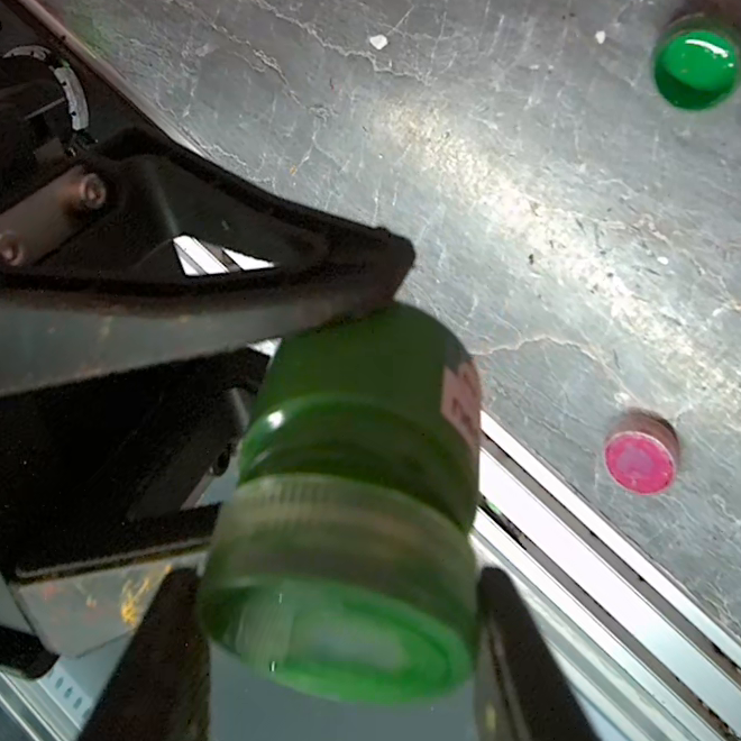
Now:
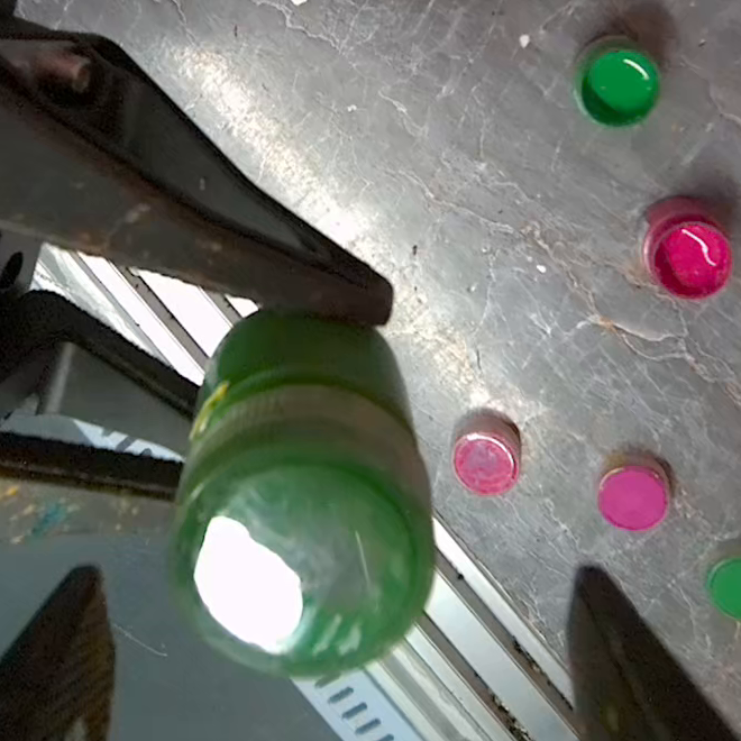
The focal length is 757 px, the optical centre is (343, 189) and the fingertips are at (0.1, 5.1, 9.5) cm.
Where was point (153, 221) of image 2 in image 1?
[122, 326]
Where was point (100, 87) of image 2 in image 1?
[119, 191]
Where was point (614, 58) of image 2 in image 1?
[683, 41]
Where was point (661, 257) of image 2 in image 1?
out of view
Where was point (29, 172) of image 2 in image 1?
[14, 339]
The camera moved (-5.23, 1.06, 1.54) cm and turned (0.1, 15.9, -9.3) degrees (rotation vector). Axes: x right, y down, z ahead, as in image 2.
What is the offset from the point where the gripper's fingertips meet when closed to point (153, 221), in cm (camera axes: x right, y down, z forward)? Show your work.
In image 1: (122, 326)
Lens distortion: small
Corrected for the turn = (122, 326) rotated by (-0.1, -15.9, 9.3) degrees = (-156, 285)
Parallax in x = -156 - 153 = -309 px
Pixels from centre = -156 - 343 = -499 px
Depth = (focal length · move right - pixels from centre · move ahead) / parallax = (757 · (-5.23) - (-499) · 1.54) / (-309) = (-3959.11 - (-768.46)) / (-309) = -3190.65 / (-309) = 10.3 cm
Right of the camera = (x - centre x) · depth / focal length = (153 - 343) · 10.3 / 757 = -2.6 cm
Down from the camera = (y - centre y) · depth / focal length = (221 - 189) · 10.3 / 757 = 0.4 cm
Offset = (right, down, depth) - fingertips = (-2.6, 0.4, 10.3) - (0.1, 5.1, 9.5) = (-2.7, -4.7, 0.8) cm
Between the fingers? no
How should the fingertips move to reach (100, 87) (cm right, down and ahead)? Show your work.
In image 1: (119, 191)
Lens distortion: small
Corrected for the turn = (119, 191) rotated by (-0.1, -15.9, 9.3) degrees = (-133, 133)
Parallax in x = -133 - 100 = -233 px
Pixels from centre = -133 - 343 = -476 px
Depth = (focal length · move right - pixels from centre · move ahead) / parallax = (757 · (-5.23) - (-476) · 1.54) / (-233) = (-3959.11 - (-733.04)) / (-233) = -3226.07 / (-233) = 13.8 cm
Right of the camera ≈ -4.5 cm
Down from the camera ≈ -1.7 cm
Offset = (right, down, depth) - fingertips = (-4.5, -1.7, 13.8) - (0.1, 5.1, 9.5) = (-4.6, -6.8, 4.3) cm
Between the fingers? no
